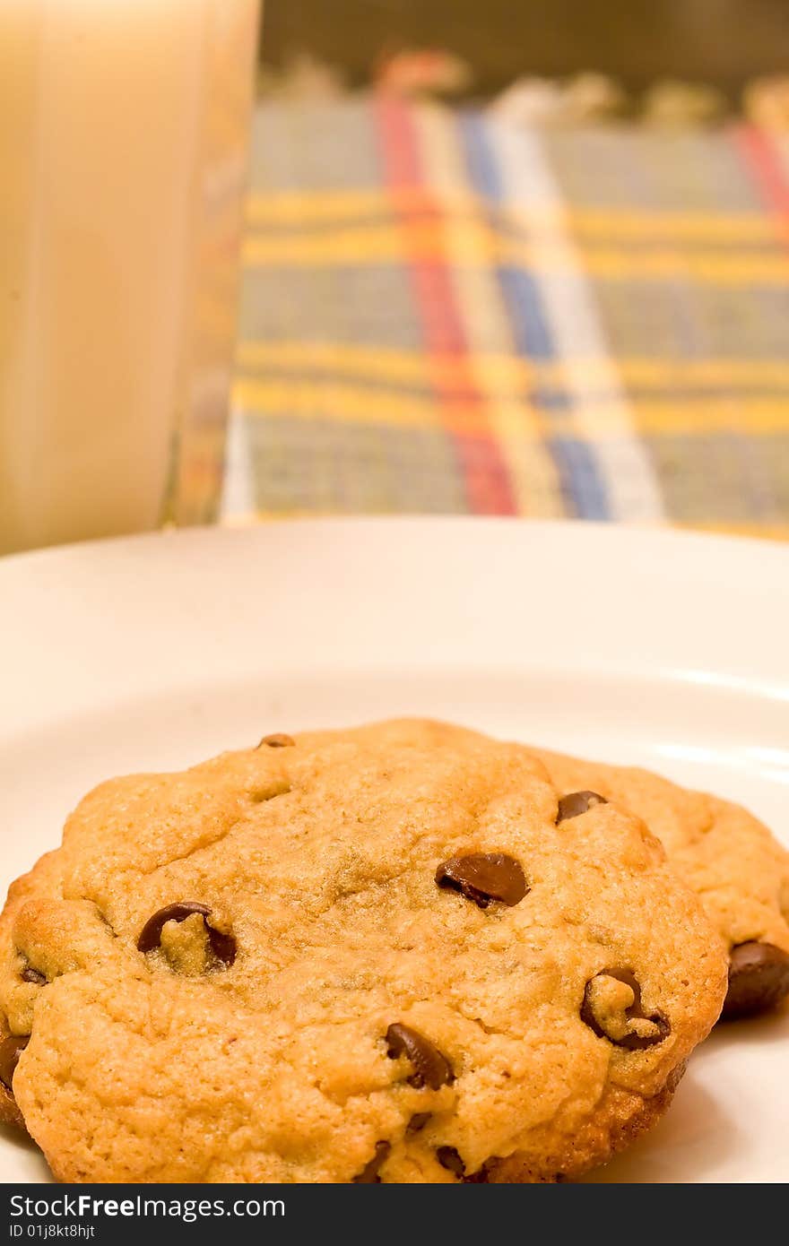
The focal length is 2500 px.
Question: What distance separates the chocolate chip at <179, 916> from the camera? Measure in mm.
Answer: 279 millimeters

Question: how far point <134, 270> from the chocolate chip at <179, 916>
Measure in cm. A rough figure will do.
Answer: 11 centimeters

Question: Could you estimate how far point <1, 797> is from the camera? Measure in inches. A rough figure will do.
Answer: 12 inches

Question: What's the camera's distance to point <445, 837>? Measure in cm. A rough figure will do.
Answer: 29 centimeters

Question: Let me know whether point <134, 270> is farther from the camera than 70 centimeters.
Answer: nope

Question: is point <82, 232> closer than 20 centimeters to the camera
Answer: nope

